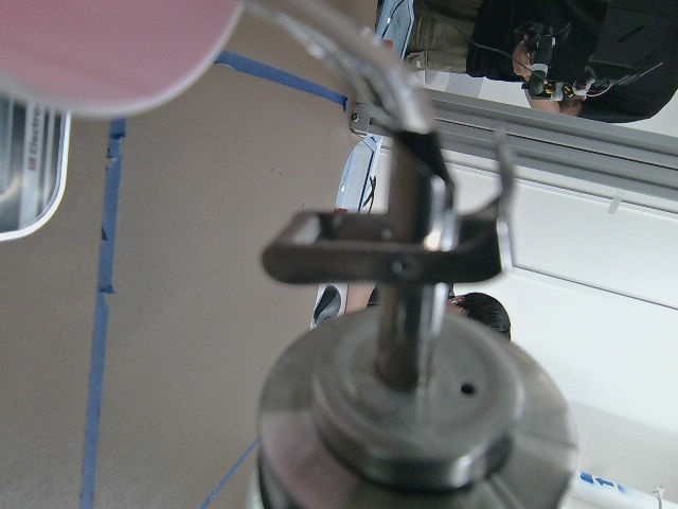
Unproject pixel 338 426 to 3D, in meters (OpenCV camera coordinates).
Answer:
(-0.001, 0.054, 0.151)

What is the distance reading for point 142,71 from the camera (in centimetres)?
6.7

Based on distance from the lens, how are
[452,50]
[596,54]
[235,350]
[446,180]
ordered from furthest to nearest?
[452,50], [596,54], [235,350], [446,180]

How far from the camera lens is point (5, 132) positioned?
0.517 feet

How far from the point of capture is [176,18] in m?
0.07

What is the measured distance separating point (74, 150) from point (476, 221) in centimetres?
17.4

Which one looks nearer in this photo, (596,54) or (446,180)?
(446,180)

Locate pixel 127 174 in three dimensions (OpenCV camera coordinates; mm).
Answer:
(-108, -40, 249)

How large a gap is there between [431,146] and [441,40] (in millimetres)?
1524

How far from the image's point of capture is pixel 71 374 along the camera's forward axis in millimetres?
248

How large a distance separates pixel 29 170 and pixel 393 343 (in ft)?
0.45

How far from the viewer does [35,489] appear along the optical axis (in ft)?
0.81

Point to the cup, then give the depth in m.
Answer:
(107,48), 0.063 m

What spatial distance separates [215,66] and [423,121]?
202 millimetres

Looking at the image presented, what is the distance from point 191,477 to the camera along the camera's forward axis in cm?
42.7

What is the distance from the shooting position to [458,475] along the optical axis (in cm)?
14.3

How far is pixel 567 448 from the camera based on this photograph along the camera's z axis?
0.16m

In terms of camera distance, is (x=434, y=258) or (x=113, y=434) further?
(x=113, y=434)

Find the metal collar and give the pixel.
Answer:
[408,396]
